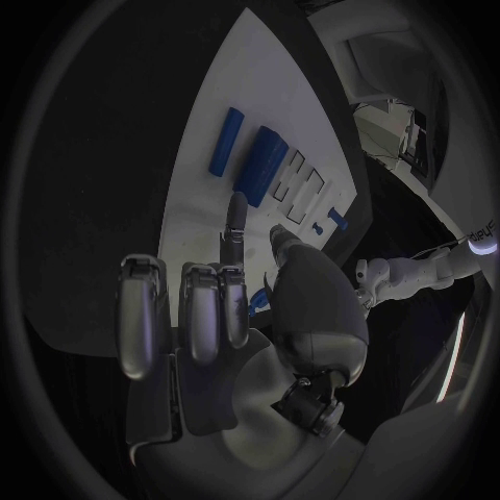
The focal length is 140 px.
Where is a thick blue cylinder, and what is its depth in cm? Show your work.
Pixel: (231, 125)
Edges: (213, 174), (237, 111)
Size in pixels = √((237 − 213)² + (174 − 111)²) = 67 px
True size ≈ 5.0 cm
Depth = focal length × true size ÷ size in pixels = 140 × 5.0 ÷ 67 = 10.4 cm
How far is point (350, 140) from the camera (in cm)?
18.7
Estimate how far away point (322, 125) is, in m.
0.15
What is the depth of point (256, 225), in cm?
20.2
